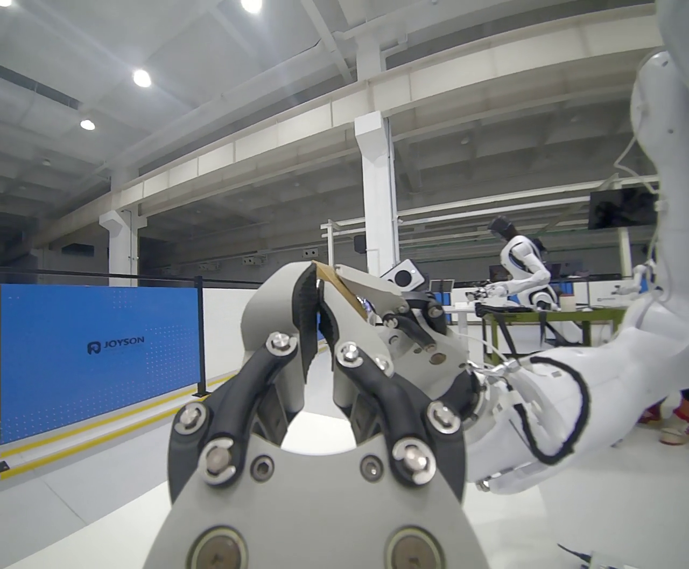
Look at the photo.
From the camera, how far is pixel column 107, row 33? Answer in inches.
About 192.8 inches.
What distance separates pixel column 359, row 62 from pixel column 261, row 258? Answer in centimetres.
Roughly 713.1 centimetres in a straight line.
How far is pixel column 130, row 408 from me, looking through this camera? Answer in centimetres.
I'd say 189.7 centimetres.
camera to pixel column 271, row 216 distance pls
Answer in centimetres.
Somewhere near 1041.8 centimetres.
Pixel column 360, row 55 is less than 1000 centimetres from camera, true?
Yes
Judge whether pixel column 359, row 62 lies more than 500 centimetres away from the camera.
Yes
